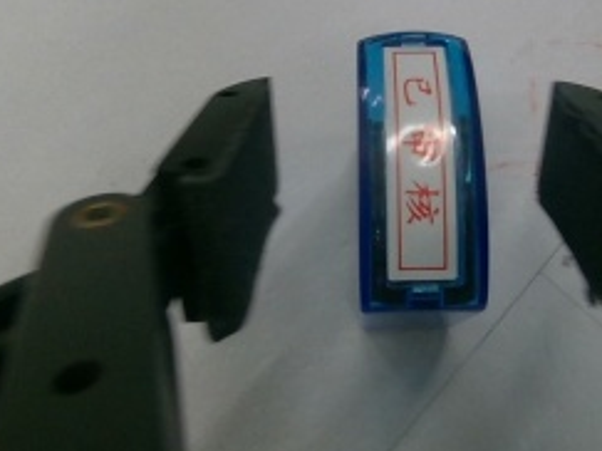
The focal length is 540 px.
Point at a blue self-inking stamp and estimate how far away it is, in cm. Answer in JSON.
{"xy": [422, 184], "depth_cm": 8.1}
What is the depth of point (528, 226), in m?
0.136
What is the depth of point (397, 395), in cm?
12.4
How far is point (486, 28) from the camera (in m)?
0.153
